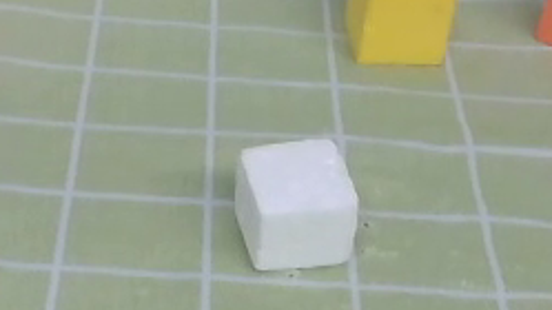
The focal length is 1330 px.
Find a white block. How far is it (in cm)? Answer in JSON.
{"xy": [293, 195], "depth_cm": 44.4}
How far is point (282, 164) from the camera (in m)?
0.46
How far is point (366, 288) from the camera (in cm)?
45.7
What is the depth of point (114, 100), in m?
0.54
